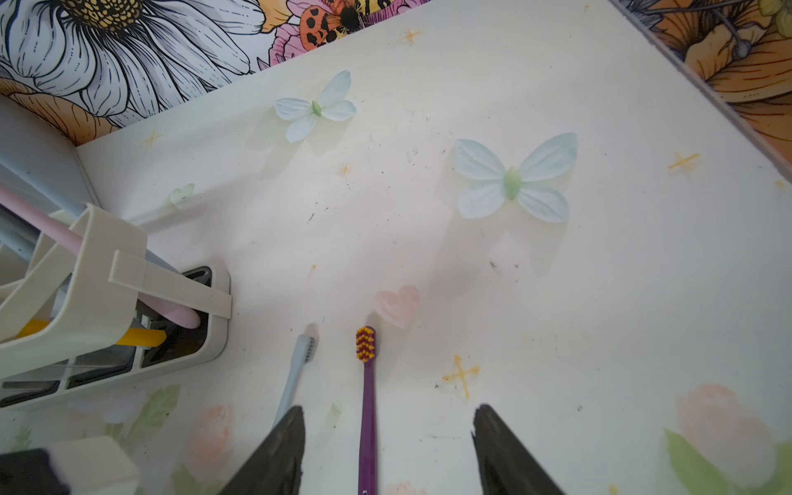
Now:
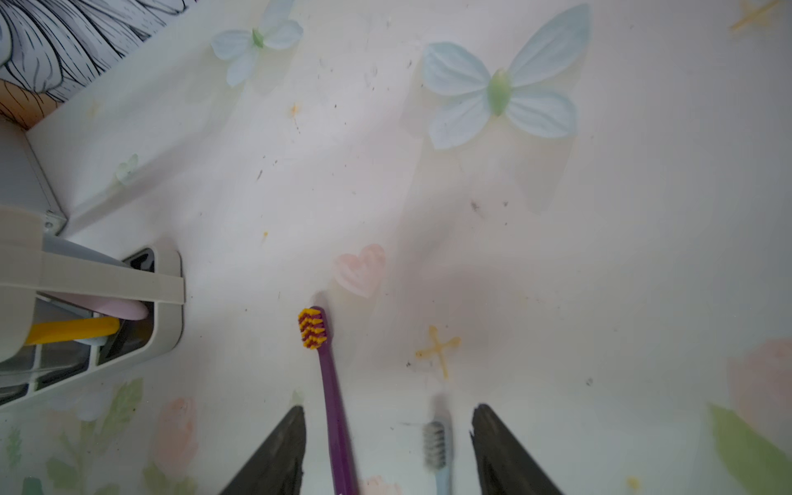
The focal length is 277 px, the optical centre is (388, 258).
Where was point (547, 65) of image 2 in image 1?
[547, 170]
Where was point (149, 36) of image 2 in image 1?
[214, 88]
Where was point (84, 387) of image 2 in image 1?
[113, 390]
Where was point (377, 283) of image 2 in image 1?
[412, 317]
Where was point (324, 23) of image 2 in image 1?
[374, 108]
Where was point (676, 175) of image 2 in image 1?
[636, 260]
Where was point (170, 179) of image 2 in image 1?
[225, 208]
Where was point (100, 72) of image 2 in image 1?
[162, 109]
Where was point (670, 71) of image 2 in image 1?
[630, 188]
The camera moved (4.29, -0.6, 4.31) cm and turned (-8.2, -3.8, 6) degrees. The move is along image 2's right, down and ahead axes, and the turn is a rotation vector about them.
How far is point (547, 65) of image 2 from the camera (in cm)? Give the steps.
Same point in image 1: (547, 170)
Lens distortion: small, but non-square pixels can throw off triangulation
Depth by eye ≈ 17.3 cm
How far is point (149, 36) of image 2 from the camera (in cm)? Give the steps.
Same point in image 1: (214, 88)
Lens distortion: small, but non-square pixels can throw off triangulation
Depth by eye ≈ 35.6 cm
